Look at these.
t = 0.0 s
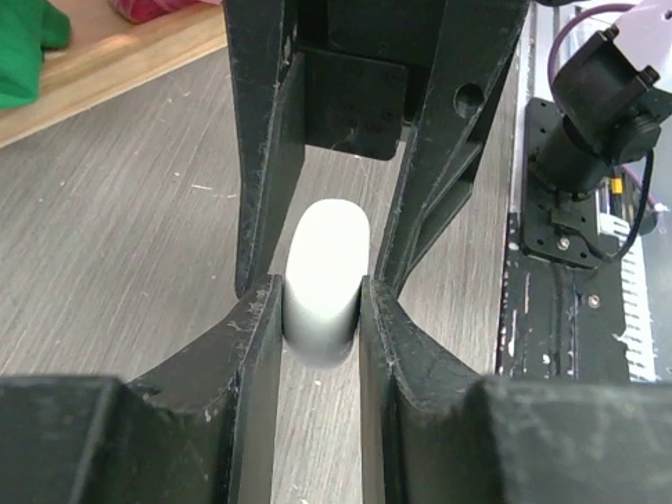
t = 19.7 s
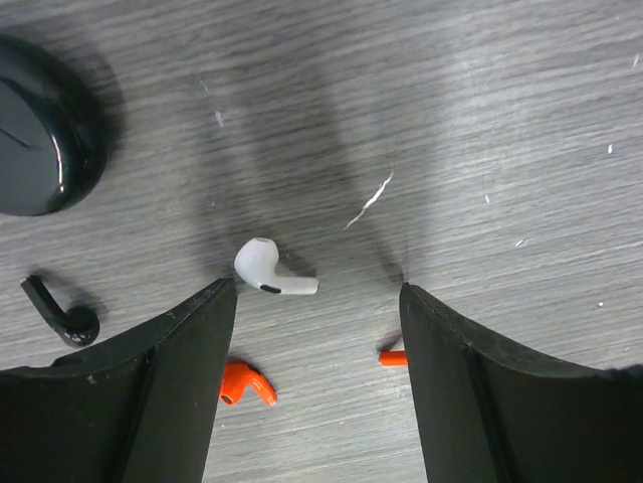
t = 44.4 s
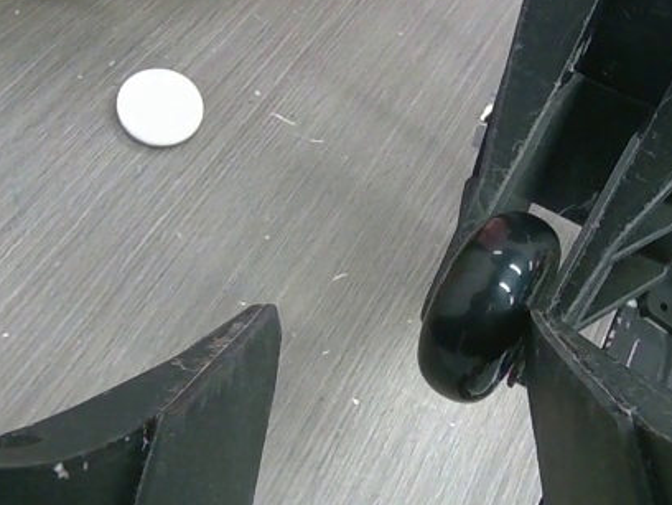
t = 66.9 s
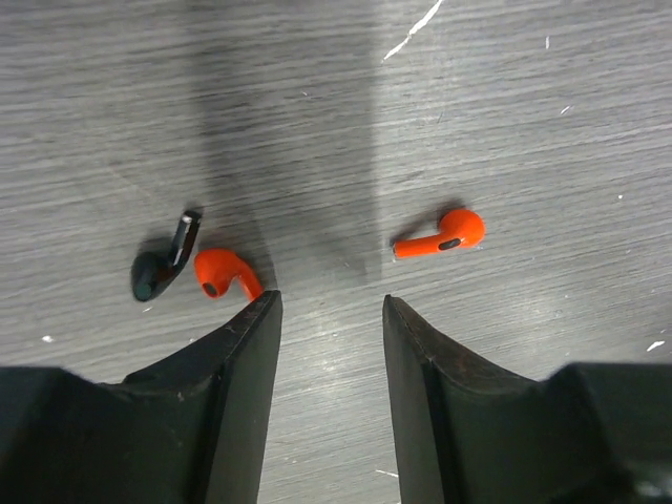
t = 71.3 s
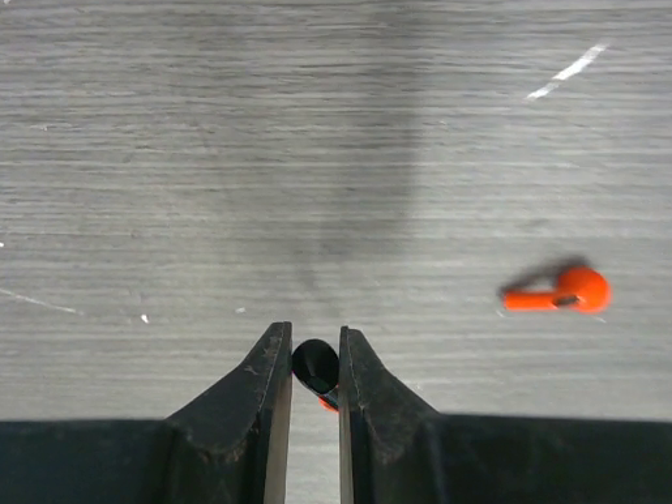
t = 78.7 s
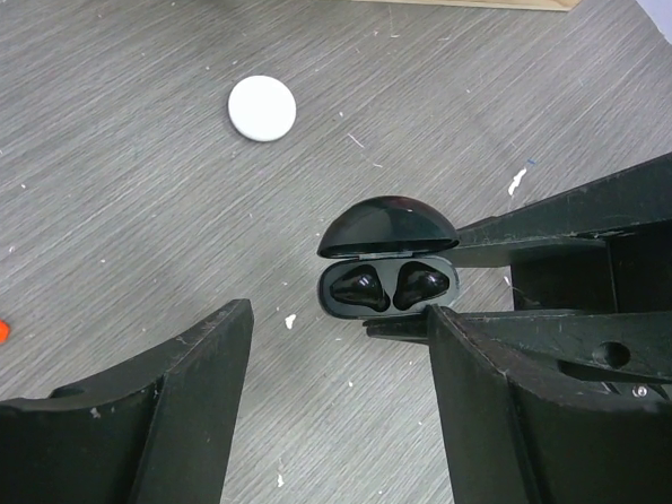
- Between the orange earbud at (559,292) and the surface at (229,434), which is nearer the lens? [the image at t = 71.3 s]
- Between the surface at (229,434) and the orange earbud at (559,292), the lens is nearest to the surface at (229,434).
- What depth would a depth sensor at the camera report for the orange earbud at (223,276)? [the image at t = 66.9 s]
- The orange earbud at (223,276) appears at a camera distance of 13.1 cm.
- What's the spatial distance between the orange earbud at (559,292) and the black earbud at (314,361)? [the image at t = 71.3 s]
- Measured in 3D, the distance from the orange earbud at (559,292) to the black earbud at (314,361) is 8.2 cm.
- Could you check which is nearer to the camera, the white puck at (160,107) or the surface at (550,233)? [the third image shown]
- In the comparison between the white puck at (160,107) and the surface at (550,233), the closer to the camera is the surface at (550,233).
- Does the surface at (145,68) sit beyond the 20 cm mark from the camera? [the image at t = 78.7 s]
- Yes
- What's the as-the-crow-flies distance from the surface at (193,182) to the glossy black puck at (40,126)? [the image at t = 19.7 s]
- A string stretched from the surface at (193,182) to the glossy black puck at (40,126) would measure 4.3 cm.
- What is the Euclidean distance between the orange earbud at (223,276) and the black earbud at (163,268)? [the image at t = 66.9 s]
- The direct distance between the orange earbud at (223,276) and the black earbud at (163,268) works out to 1.9 cm.
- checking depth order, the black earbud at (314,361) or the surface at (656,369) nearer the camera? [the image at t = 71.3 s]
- Of the surface at (656,369) and the black earbud at (314,361), the one nearer the lens is the black earbud at (314,361).
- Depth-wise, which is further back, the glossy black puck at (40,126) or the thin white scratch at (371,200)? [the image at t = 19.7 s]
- Measured from the camera, the farther of the glossy black puck at (40,126) and the thin white scratch at (371,200) is the thin white scratch.
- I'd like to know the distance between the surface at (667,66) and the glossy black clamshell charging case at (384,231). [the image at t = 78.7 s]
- The straight-line distance between the surface at (667,66) and the glossy black clamshell charging case at (384,231) is 51.8 cm.
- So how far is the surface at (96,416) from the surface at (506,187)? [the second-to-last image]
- Measured in 3D, the distance from the surface at (96,416) to the surface at (506,187) is 18.4 cm.
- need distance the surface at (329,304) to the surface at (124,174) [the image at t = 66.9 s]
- The Euclidean distance from the surface at (329,304) to the surface at (124,174) measures 8.7 cm.
